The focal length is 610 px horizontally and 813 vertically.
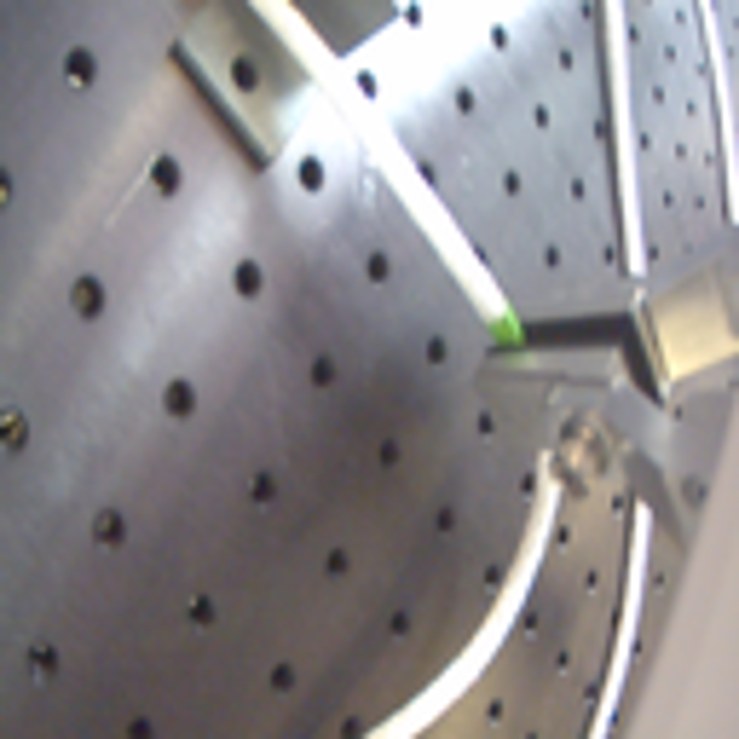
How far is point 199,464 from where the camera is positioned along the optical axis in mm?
124

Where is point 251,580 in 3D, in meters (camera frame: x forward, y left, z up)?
(0.132, 0.028, -0.035)

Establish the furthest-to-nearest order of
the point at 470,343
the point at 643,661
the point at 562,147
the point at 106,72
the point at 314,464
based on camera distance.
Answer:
the point at 643,661 → the point at 562,147 → the point at 470,343 → the point at 314,464 → the point at 106,72

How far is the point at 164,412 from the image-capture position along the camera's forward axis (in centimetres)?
11.9

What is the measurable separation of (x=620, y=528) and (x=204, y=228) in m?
0.176

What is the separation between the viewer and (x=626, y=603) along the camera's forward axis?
8.77 inches

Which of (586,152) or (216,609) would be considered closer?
(216,609)

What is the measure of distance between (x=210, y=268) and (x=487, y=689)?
12.8cm

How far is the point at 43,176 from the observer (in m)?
0.102

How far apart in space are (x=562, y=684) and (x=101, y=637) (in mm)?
161

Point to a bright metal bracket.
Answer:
(649, 343)

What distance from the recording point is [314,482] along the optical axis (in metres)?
0.141

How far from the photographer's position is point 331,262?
0.463 feet

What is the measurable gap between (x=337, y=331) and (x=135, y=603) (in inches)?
2.57

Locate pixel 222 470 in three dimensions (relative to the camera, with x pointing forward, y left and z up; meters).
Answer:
(0.127, 0.033, -0.016)

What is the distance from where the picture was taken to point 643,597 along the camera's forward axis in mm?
234

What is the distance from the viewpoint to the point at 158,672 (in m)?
0.119

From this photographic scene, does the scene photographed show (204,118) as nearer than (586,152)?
Yes
